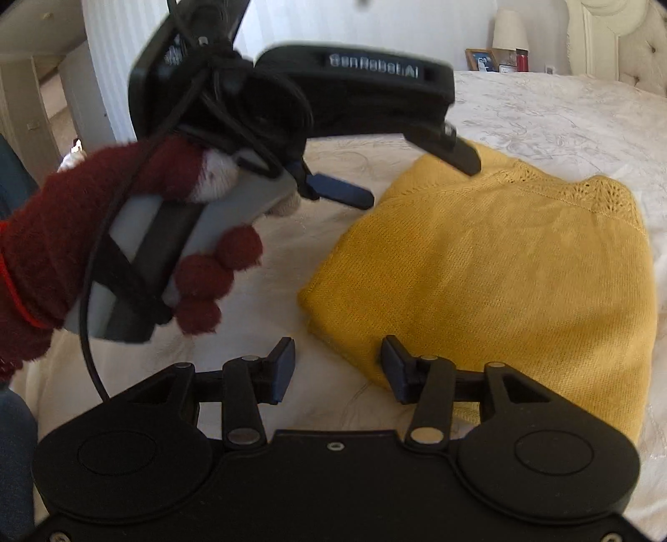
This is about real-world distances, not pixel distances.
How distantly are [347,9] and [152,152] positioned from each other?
1.42 m

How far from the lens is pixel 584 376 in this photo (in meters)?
0.10

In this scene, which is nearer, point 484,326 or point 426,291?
point 484,326

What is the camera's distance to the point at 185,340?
168 millimetres

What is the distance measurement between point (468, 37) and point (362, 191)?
1.64 meters

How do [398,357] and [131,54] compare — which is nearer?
[398,357]

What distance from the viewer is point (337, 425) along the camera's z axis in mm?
124

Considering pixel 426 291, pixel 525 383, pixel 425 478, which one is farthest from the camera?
pixel 426 291

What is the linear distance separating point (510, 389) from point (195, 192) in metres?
0.12

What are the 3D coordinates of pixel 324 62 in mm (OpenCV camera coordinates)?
(-4, -74, 90)

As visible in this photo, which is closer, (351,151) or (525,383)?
(525,383)

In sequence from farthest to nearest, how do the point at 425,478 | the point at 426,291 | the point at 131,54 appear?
the point at 131,54 → the point at 426,291 → the point at 425,478

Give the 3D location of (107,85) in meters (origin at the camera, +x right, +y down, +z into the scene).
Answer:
(-1.298, -1.068, 1.137)

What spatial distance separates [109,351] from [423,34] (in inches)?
64.41

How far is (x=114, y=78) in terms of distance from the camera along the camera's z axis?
109.1 centimetres

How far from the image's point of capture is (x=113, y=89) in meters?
1.15

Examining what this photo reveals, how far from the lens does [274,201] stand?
0.435 feet

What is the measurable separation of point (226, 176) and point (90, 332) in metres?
0.09

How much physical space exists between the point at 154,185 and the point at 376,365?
118 mm

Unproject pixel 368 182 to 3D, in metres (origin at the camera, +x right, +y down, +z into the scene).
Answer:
(0.029, -0.086, 0.281)

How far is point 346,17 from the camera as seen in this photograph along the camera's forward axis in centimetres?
100.5

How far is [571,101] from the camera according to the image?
500mm

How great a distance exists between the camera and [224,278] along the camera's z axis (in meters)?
0.13
